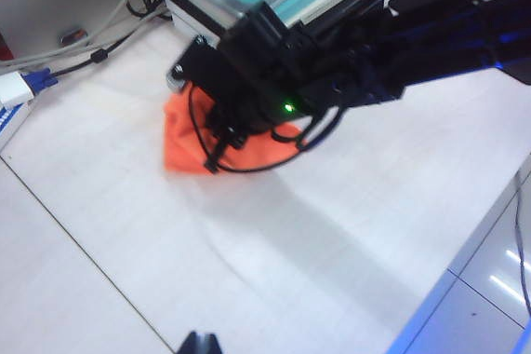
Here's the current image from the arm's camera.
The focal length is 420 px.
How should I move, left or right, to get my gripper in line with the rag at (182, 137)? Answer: left
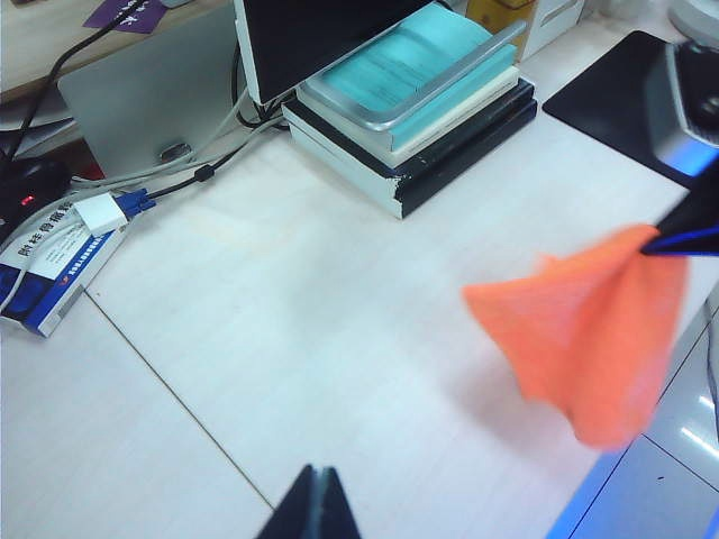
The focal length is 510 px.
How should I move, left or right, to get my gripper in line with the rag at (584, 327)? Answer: right
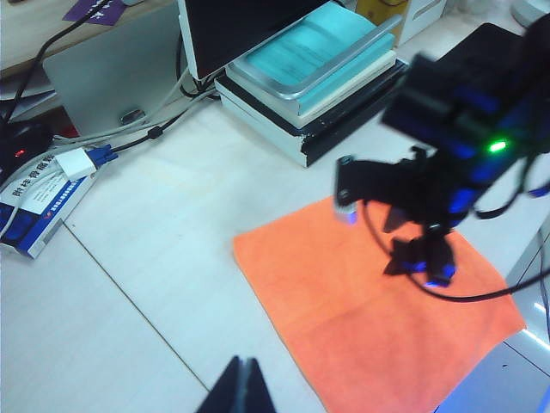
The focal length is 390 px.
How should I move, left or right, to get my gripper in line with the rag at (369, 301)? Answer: right
